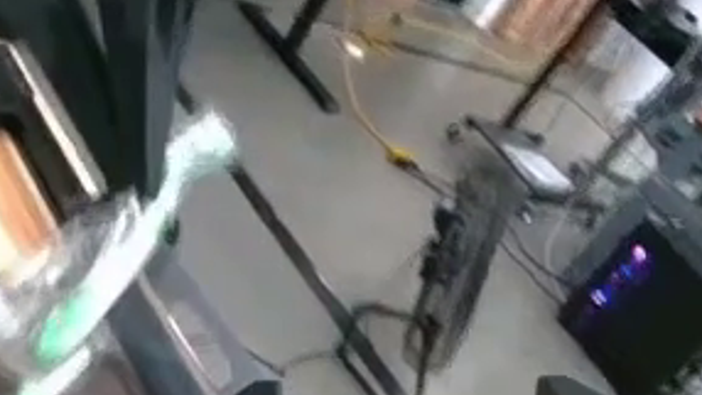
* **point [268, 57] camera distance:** 338.7cm.
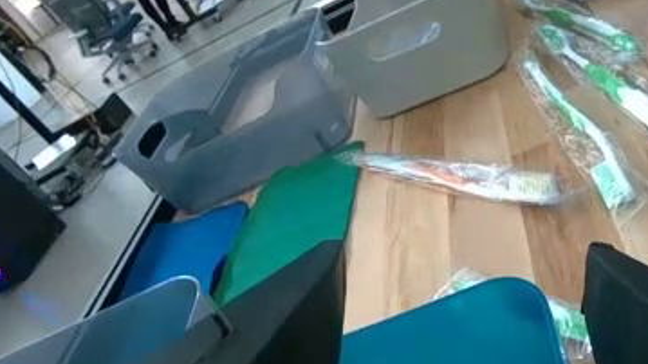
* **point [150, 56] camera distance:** 524.1cm.
